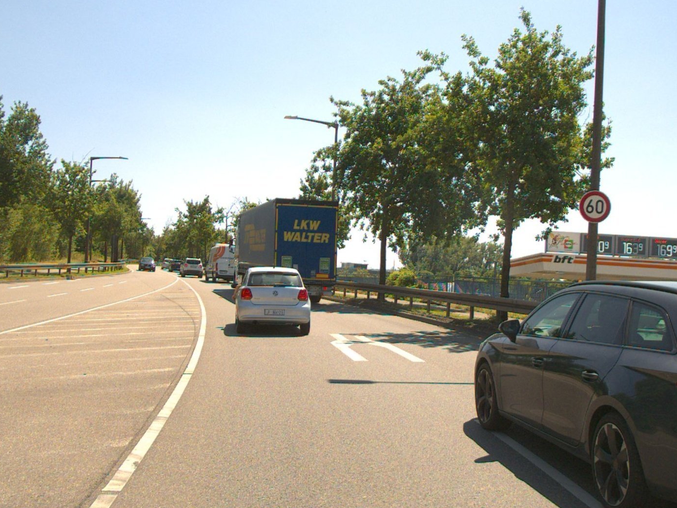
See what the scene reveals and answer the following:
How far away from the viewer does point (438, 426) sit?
773 cm

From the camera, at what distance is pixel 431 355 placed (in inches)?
555

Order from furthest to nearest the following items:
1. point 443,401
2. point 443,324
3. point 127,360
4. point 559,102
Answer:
point 443,324
point 559,102
point 127,360
point 443,401

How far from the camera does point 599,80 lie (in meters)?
15.4

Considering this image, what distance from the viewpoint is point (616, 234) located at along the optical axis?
131ft

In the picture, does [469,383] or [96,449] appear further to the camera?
[469,383]

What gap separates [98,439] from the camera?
6729 millimetres

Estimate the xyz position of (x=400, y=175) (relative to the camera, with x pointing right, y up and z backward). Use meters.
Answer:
(2.40, 2.90, -30.70)

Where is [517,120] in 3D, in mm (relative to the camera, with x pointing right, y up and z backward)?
(4619, 3273, -20520)

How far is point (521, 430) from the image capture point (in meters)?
7.30

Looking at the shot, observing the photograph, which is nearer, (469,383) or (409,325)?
(469,383)

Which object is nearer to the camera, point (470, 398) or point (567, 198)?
point (470, 398)

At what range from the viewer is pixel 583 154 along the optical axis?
798 inches

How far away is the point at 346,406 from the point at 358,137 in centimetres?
2514

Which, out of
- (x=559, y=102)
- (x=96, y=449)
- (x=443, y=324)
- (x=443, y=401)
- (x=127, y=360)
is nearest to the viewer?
(x=96, y=449)

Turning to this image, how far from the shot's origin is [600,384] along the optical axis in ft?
17.5

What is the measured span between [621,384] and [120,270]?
7098 centimetres

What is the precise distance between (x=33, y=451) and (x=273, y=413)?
2.65m

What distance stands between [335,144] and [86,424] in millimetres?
27028

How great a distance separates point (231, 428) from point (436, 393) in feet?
11.0

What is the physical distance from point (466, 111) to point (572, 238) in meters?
21.5

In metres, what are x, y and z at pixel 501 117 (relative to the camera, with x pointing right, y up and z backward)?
(4.18, 3.33, -20.42)

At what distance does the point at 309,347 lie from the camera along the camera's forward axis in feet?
49.3
